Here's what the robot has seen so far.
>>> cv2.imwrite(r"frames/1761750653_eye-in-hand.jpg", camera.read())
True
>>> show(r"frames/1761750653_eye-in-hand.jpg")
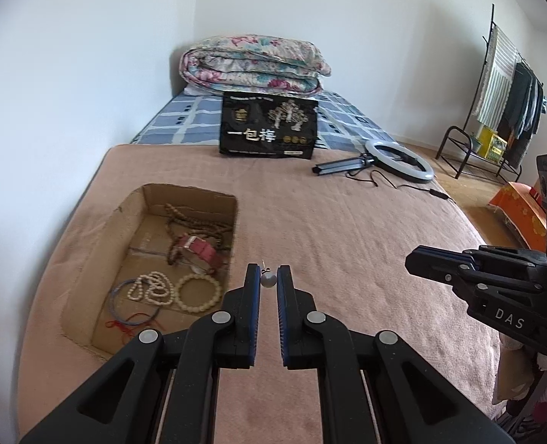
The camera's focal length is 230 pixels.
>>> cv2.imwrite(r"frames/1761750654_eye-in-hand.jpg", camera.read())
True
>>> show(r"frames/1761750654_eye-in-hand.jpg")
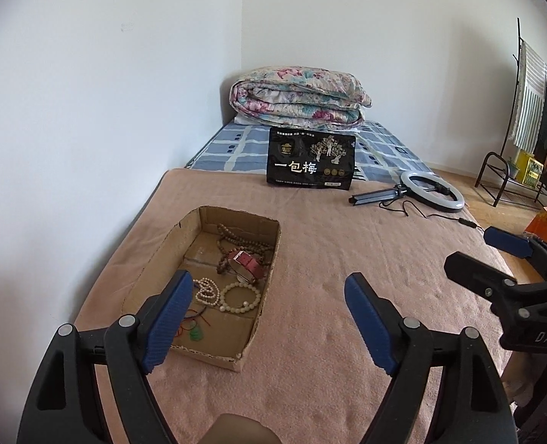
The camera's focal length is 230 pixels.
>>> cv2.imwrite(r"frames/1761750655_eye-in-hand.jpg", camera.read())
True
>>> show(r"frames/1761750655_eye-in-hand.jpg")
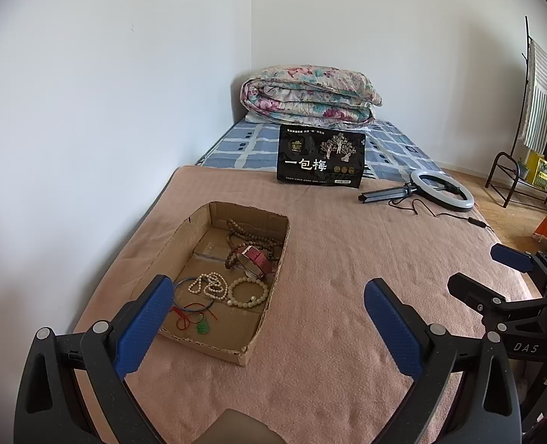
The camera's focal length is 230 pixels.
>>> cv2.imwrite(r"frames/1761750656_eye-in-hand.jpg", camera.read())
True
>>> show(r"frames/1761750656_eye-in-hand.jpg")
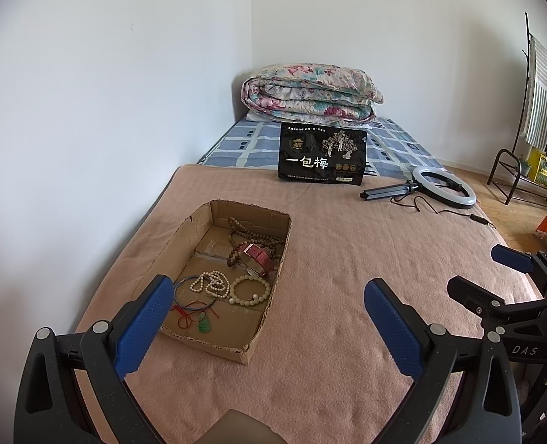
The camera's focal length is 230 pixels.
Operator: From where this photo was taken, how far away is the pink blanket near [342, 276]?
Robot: about 37.8 centimeters
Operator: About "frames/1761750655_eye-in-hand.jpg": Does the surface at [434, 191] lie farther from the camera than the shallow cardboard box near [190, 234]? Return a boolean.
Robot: true
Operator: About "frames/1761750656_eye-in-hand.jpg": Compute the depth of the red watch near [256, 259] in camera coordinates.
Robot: about 33.4 centimeters
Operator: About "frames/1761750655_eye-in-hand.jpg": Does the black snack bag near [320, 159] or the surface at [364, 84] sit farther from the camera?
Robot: the surface at [364, 84]
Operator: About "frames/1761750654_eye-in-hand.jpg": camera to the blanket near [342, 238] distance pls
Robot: about 47.3 centimeters
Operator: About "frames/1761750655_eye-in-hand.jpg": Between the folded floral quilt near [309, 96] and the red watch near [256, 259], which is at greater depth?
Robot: the folded floral quilt
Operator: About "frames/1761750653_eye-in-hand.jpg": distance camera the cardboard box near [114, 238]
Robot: about 26.8 centimeters
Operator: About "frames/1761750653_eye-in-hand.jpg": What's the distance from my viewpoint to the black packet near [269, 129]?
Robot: about 51.8 centimeters
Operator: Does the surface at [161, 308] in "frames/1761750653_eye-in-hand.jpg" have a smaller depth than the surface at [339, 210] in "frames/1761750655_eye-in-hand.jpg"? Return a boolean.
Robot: true
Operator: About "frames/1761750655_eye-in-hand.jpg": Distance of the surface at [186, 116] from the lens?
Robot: about 65.2 centimeters
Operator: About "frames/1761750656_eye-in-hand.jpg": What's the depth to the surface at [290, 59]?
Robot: about 131.6 centimeters
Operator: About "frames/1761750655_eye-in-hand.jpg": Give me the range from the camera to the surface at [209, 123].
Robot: about 84.5 centimeters
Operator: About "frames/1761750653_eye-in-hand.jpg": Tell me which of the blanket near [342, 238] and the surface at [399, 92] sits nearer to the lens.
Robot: the blanket near [342, 238]
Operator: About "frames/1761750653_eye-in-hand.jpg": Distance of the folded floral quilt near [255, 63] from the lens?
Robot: about 92.7 centimeters
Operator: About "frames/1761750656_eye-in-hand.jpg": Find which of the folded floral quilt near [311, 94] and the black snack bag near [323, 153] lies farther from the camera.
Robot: the folded floral quilt
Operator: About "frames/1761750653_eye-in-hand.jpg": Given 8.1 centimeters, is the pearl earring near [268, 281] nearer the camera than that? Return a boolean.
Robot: false
